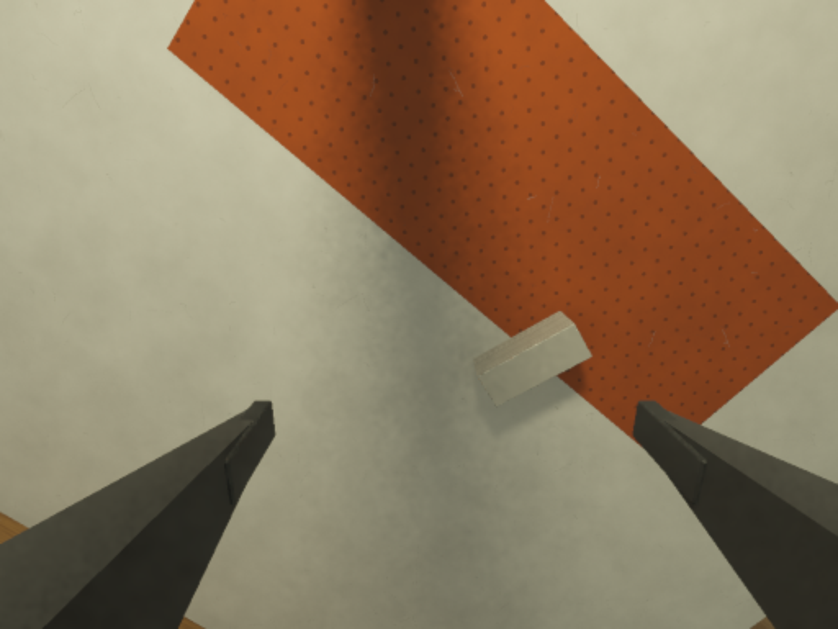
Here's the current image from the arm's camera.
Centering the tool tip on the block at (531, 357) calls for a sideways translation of 3.4 inches to the right.
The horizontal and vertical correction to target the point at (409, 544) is 0.8 inches to the left and 12.5 inches down.
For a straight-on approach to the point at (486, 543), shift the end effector 2.6 inches to the right and 12.3 inches down.
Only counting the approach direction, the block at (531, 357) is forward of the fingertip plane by 8.9 inches.
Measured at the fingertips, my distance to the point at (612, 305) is 12.5 inches.
